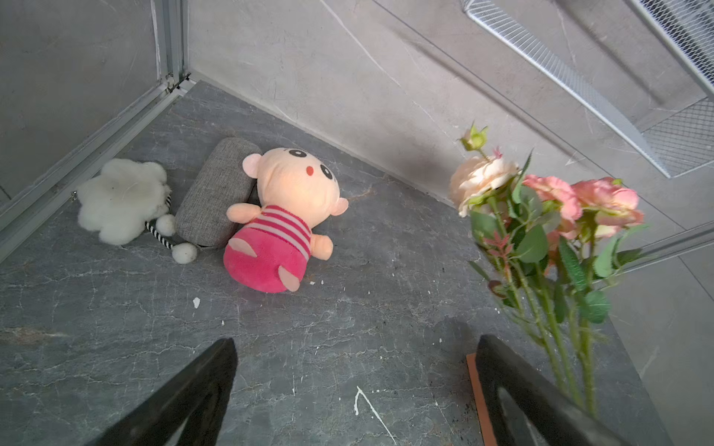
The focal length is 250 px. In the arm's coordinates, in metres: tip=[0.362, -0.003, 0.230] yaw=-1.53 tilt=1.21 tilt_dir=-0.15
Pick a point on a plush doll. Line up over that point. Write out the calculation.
Plush doll: at (285, 217)
Where the gripper would land: (254, 405)
Error right in the image ≈ -0.019 m (measured in the arm's xy plane; from this camera angle, the point appears right of the landing spot)
Error up in the image ≈ 0.159 m
Image right, in the arm's axes = (cos(yaw), sin(yaw)) = (cos(-1.53), sin(-1.53)) = (0.041, -0.999)
Image up, in the arm's axes = (-sin(yaw), cos(yaw)) = (0.999, 0.041)
Move = error right × image right + error up × image up = -0.019 × (0.041, -0.999) + 0.159 × (0.999, 0.041) = (0.158, 0.025) m
Target = tip + move = (0.362, -0.003) + (0.158, 0.025) = (0.520, 0.022) m
Length of the move = √(0.158² + 0.025²) = 0.160 m
Lined up to begin with (within 0.02 m)? 0.160 ≥ 0.02, so no
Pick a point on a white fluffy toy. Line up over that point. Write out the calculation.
White fluffy toy: at (122, 200)
Where the gripper would land: (254, 405)
Error right in the image ≈ -0.174 m
Error up in the image ≈ 0.149 m
Image right, in the arm's axes = (cos(yaw), sin(yaw)) = (cos(-1.53), sin(-1.53)) = (0.041, -0.999)
Image up, in the arm's axes = (-sin(yaw), cos(yaw)) = (0.999, 0.041)
Move = error right × image right + error up × image up = -0.174 × (0.041, -0.999) + 0.149 × (0.999, 0.041) = (0.142, 0.180) m
Target = tip + move = (0.362, -0.003) + (0.142, 0.180) = (0.504, 0.177) m
Length of the move = √(0.142² + 0.180²) = 0.229 m
Lined up to begin with (within 0.02 m)? 0.229 ≥ 0.02, so no
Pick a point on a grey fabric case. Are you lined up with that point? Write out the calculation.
Grey fabric case: at (217, 193)
Where the gripper would land: (254, 405)
Error right in the image ≈ -0.097 m
Error up in the image ≈ 0.188 m
Image right, in the arm's axes = (cos(yaw), sin(yaw)) = (cos(-1.53), sin(-1.53)) = (0.041, -0.999)
Image up, in the arm's axes = (-sin(yaw), cos(yaw)) = (0.999, 0.041)
Move = error right × image right + error up × image up = -0.097 × (0.041, -0.999) + 0.188 × (0.999, 0.041) = (0.184, 0.105) m
Target = tip + move = (0.362, -0.003) + (0.184, 0.105) = (0.546, 0.102) m
Length of the move = √(0.184² + 0.105²) = 0.212 m
Lined up (within 0.02 m)? 0.212 ≥ 0.02, so no
